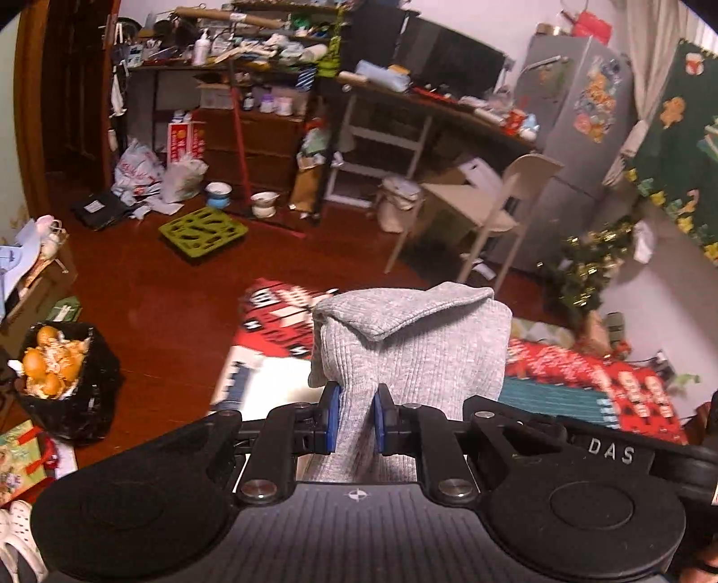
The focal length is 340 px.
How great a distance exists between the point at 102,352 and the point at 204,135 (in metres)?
1.208

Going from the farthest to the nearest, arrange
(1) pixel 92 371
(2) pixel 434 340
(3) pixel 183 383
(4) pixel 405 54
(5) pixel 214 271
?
(4) pixel 405 54
(5) pixel 214 271
(3) pixel 183 383
(1) pixel 92 371
(2) pixel 434 340

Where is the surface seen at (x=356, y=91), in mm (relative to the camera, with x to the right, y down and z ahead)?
(-7, -928, 1176)

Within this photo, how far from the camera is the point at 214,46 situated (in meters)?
1.094

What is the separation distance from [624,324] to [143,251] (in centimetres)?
225.0

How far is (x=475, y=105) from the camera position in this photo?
56.41 inches

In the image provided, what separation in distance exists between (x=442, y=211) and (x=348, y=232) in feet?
1.538

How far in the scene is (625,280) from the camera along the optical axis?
51.81 inches

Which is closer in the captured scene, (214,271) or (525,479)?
(525,479)

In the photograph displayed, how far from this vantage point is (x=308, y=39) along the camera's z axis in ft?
3.956

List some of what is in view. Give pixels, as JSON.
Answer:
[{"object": "chair", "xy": [498, 211]}]

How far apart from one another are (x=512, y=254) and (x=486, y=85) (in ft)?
3.605

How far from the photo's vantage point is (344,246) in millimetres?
1510

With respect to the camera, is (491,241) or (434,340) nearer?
(434,340)

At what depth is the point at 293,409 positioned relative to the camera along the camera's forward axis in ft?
0.339

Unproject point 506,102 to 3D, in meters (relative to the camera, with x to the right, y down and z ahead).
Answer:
(0.789, -1.117, 1.388)

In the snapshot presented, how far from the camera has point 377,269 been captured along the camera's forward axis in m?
1.439

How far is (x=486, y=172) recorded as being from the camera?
1.440 metres
